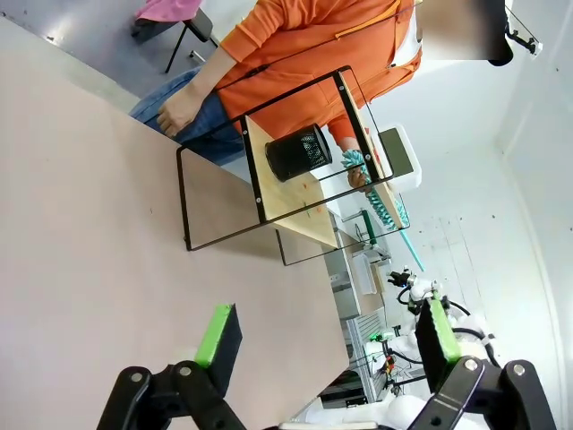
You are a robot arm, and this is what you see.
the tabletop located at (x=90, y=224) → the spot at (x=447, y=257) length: 4.068 m.
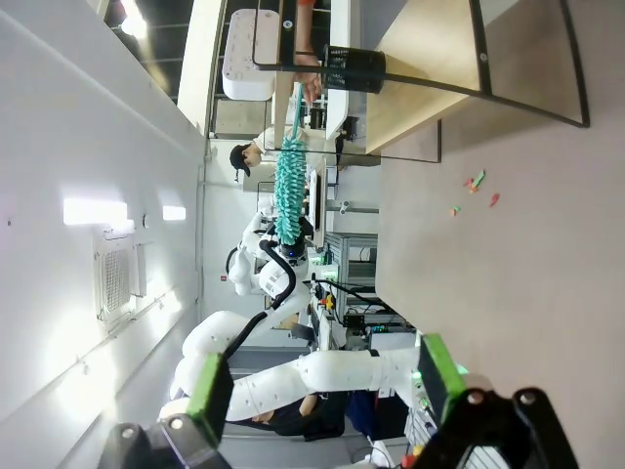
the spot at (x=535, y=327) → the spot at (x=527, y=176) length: 0.228 m.
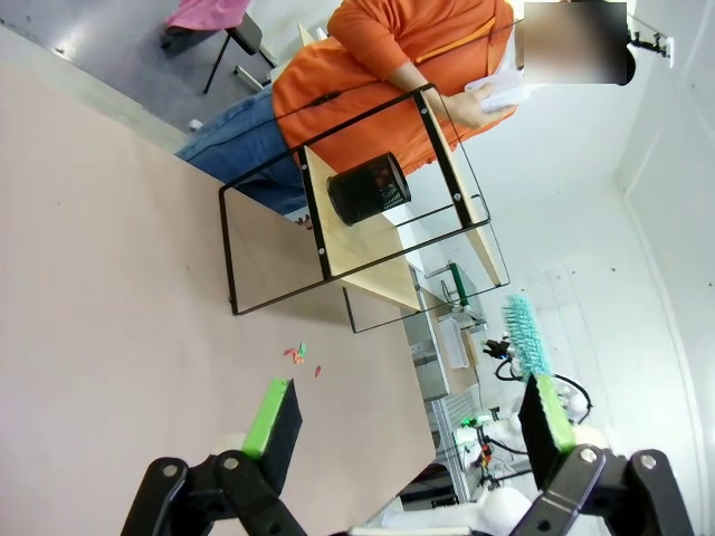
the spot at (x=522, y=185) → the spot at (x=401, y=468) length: 3.643 m.
